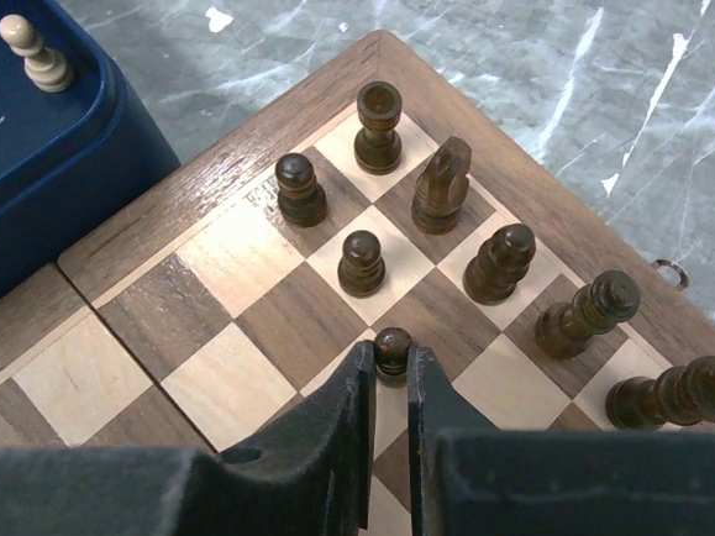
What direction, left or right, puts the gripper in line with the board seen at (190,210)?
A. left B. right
A.

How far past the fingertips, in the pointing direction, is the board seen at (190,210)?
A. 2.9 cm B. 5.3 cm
B.

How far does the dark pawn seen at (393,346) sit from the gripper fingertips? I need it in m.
0.005 m

